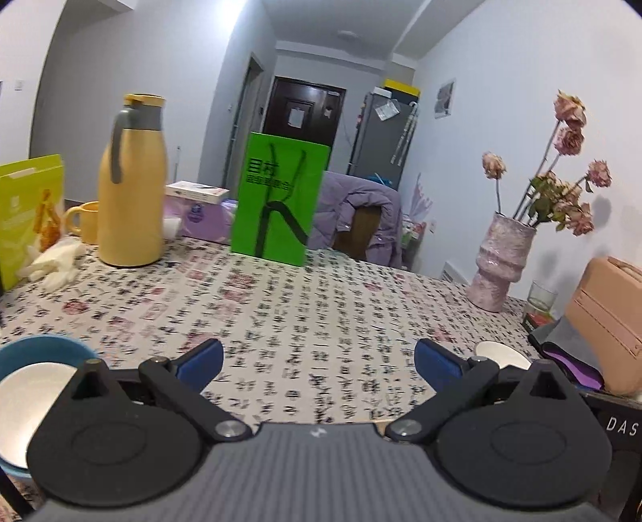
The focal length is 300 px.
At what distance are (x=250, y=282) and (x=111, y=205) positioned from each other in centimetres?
30.4

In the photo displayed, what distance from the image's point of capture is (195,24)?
2064mm

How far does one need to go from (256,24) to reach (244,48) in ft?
1.489

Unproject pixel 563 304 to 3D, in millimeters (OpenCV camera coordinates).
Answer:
(796, 121, 739)

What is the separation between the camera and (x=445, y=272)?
1.689 metres

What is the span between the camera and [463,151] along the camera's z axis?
67.65 inches

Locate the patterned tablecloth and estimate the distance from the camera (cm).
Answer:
(321,304), 54.5 cm

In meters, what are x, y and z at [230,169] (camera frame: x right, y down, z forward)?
(-1.213, -1.317, 3.793)

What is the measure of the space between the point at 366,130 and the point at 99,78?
312.4cm

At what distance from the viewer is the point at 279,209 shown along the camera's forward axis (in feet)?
2.120

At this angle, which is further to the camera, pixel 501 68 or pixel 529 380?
pixel 501 68

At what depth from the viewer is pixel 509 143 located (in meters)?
1.191

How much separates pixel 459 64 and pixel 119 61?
3.363 meters

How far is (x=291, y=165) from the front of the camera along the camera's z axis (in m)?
0.614

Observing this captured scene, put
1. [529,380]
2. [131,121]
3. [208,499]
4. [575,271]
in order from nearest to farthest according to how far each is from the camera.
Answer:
1. [208,499]
2. [529,380]
3. [131,121]
4. [575,271]

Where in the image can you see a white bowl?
(24,405)

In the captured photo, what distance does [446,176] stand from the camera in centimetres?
194.6

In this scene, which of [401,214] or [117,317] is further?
[401,214]

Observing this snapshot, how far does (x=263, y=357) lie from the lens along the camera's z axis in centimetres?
37.2
